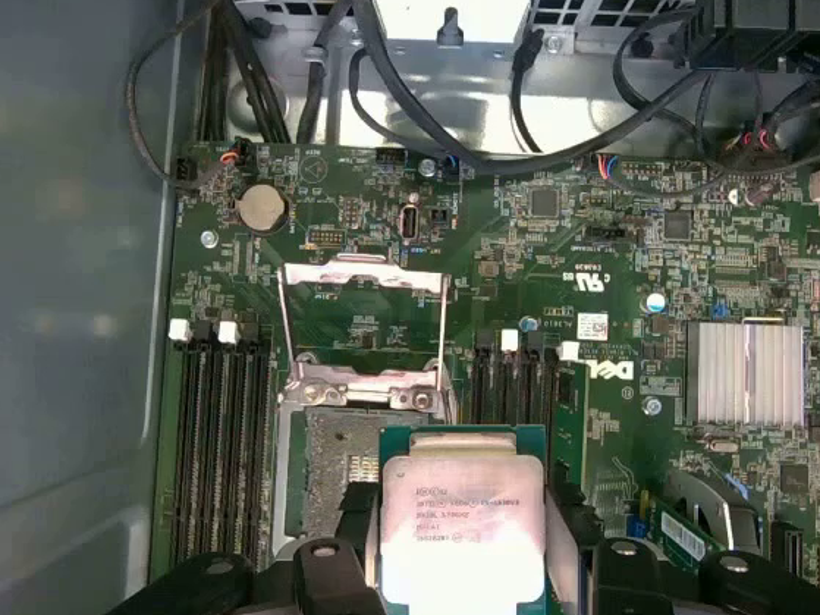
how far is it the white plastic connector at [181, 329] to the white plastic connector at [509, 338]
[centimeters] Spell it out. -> Thirteen centimetres
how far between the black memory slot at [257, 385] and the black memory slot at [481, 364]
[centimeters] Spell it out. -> Ten centimetres
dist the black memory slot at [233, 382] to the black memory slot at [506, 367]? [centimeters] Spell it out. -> Twelve centimetres
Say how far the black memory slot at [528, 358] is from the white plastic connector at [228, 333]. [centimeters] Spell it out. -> Twelve centimetres
